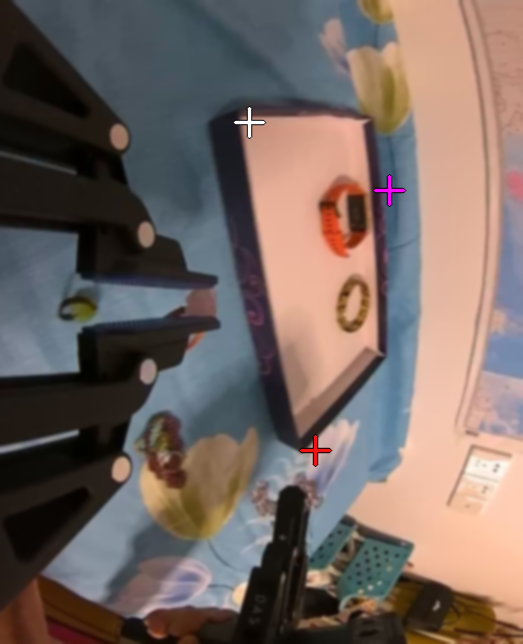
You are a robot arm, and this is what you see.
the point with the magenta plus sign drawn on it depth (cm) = 35.2
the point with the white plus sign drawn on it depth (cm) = 19.6
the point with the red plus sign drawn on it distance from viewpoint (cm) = 37.8
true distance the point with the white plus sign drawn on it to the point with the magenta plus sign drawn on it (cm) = 23.2
